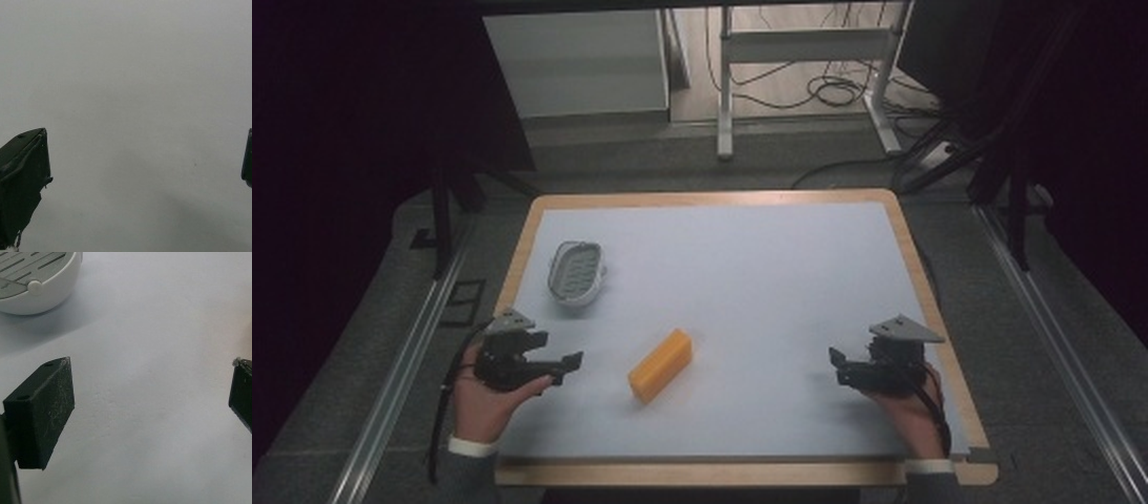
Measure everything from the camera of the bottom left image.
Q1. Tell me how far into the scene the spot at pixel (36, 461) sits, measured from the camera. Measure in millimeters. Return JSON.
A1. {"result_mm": 76}

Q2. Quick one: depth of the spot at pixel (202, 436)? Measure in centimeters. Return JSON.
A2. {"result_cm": 16.5}

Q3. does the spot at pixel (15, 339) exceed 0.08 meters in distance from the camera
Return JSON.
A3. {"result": true}

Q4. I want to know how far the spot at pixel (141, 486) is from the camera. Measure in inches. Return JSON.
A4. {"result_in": 5.8}

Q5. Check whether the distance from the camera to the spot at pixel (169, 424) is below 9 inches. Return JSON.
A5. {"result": true}

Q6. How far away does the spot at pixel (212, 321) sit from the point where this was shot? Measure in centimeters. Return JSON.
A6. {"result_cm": 21.6}

